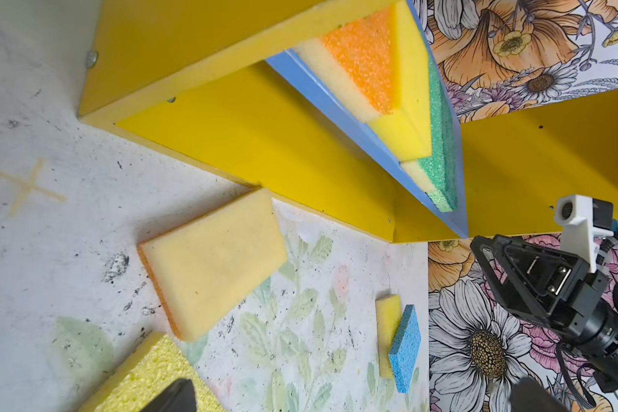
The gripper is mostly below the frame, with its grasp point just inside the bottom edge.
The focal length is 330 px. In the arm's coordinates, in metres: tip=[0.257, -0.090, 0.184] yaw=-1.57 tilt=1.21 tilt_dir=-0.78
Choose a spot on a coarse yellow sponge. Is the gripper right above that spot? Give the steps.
Coarse yellow sponge: pixel (156, 363)
Going straight down, the gripper lands at: (61, 360)
Error right in the picture ≈ 0.044 m
Error up in the picture ≈ -0.006 m
Picture right, in the arm's axes = (cos(yaw), sin(yaw)) = (cos(-1.57), sin(-1.57)) = (0.001, -1.000)
Picture up, in the arm's axes = (-sin(yaw), cos(yaw)) = (1.000, 0.001)
Move = error right × picture right + error up × picture up = 0.044 × (0.001, -1.000) + (-0.006) × (1.000, 0.001) = (-0.006, -0.044) m
Target = tip + move = (0.257, -0.090) + (-0.006, -0.044) = (0.251, -0.134) m
Length of the move = √((-0.006)² + (-0.044)²) = 0.044 m
Lined up (within 0.02 m)? 0.044 ≥ 0.02, so no
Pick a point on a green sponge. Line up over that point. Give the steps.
Green sponge: pixel (430, 171)
Going straight down, the gripper lands at: (61, 360)
Error right in the picture ≈ 0.157 m
Error up in the picture ≈ 0.126 m
Picture right, in the arm's axes = (cos(yaw), sin(yaw)) = (cos(-1.57), sin(-1.57)) = (0.001, -1.000)
Picture up, in the arm's axes = (-sin(yaw), cos(yaw)) = (1.000, 0.001)
Move = error right × picture right + error up × picture up = 0.157 × (0.001, -1.000) + 0.126 × (1.000, 0.001) = (0.126, -0.157) m
Target = tip + move = (0.257, -0.090) + (0.126, -0.157) = (0.383, -0.247) m
Length of the move = √(0.126² + (-0.157)²) = 0.201 m
Lined up to begin with (within 0.02 m)? 0.201 ≥ 0.02, so no
